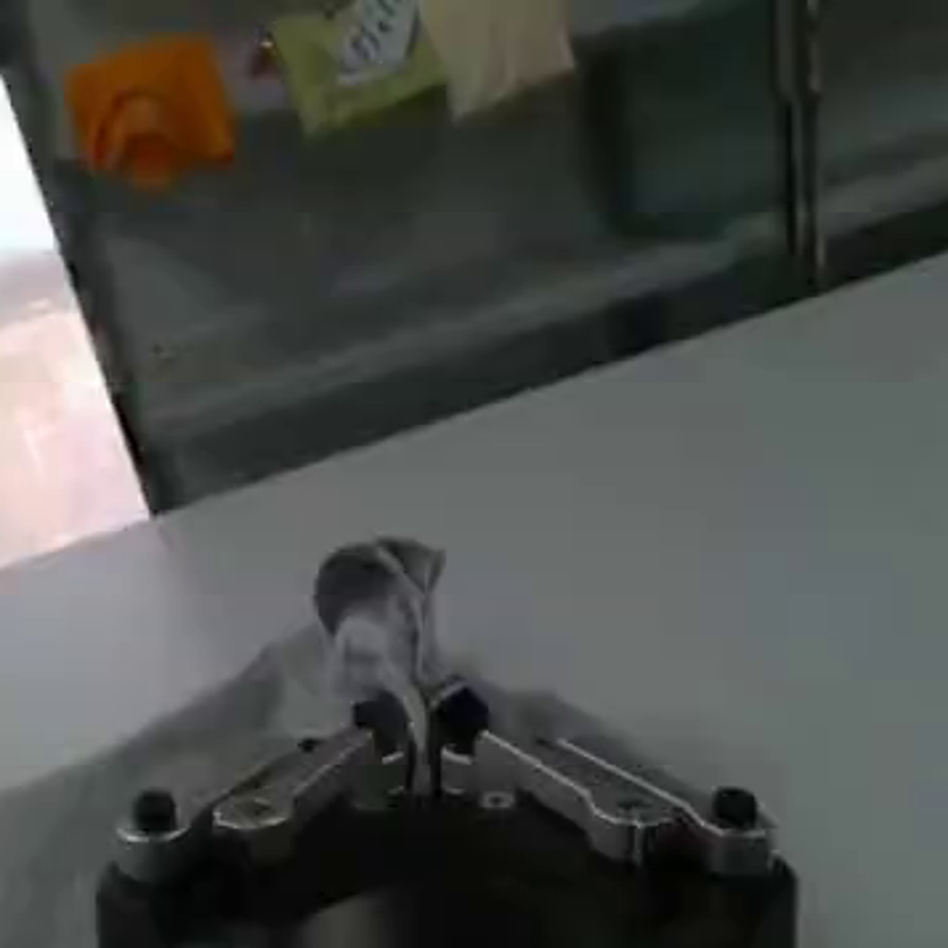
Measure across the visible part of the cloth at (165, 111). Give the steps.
Physical size ≈ 17.8 cm
Endpoints: (78, 134), (224, 96)
Apparent size = √((224 − 78)² + (134 − 96)²) = 151 px
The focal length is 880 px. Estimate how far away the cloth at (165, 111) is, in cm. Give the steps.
Distance = focal length × physical size / apparent size = 880 × 17.8 / 151 = 103.7 cm
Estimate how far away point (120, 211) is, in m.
1.403
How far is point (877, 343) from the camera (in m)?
0.605
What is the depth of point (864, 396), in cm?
52.7
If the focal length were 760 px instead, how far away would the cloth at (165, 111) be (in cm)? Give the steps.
Distance = focal length × physical size / apparent size = 760 × 17.8 / 151 = 89.6 cm
